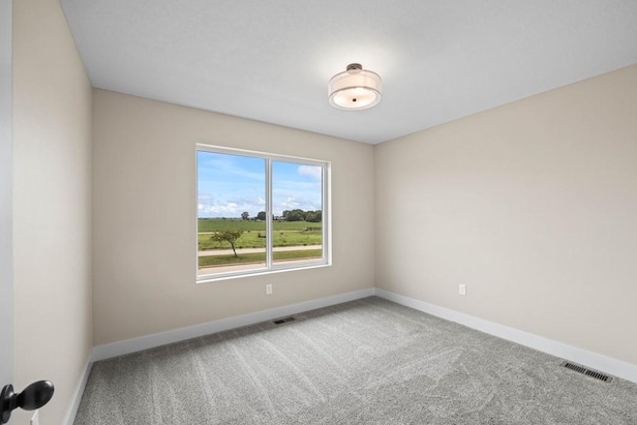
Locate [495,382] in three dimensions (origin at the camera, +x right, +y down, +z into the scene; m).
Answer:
(1.42, 1.36, 2.34)

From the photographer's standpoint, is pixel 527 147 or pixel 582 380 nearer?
pixel 582 380

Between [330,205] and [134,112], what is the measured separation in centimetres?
264

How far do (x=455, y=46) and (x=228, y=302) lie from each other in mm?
3332

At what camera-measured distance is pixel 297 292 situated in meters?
4.00

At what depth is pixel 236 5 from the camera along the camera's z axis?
1704 mm

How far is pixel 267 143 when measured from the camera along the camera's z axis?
12.3ft

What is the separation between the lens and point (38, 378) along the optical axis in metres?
1.38

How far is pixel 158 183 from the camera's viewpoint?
302 cm

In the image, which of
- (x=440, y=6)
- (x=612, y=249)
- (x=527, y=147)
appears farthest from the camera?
(x=527, y=147)

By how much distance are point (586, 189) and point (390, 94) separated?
1.96 m

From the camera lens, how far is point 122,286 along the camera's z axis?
282 cm

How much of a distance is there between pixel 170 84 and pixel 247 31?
1149 millimetres

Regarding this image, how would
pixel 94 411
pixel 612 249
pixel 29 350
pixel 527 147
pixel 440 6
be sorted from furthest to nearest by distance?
pixel 527 147, pixel 612 249, pixel 94 411, pixel 440 6, pixel 29 350

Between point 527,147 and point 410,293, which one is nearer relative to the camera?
point 527,147

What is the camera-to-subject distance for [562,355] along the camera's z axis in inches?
107

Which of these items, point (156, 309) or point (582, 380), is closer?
point (582, 380)

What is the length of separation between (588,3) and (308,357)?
326cm

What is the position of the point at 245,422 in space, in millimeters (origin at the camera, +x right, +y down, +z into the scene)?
(-481, 1388, 1930)

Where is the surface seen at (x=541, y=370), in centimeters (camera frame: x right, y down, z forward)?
(191, 136, 250)

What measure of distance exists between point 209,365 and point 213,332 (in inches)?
28.6

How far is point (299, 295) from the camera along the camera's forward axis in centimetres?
402

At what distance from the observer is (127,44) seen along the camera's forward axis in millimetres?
2074
